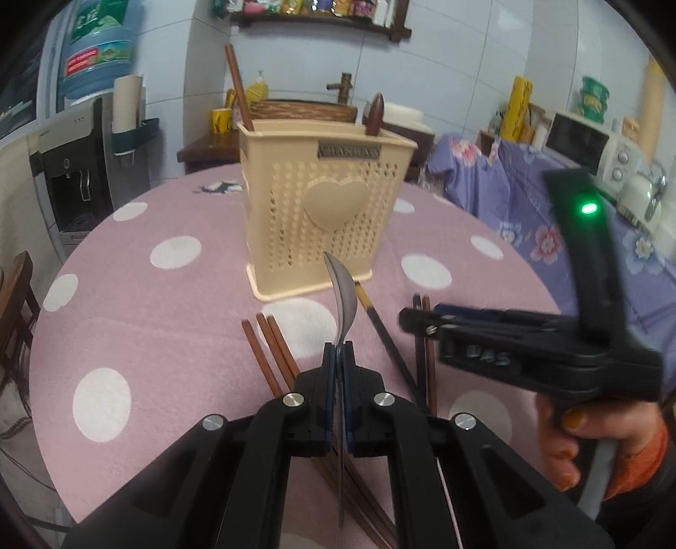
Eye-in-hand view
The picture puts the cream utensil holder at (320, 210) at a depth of 0.20 m.
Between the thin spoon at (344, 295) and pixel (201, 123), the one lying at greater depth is pixel (201, 123).
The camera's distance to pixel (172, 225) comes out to 0.31 m.
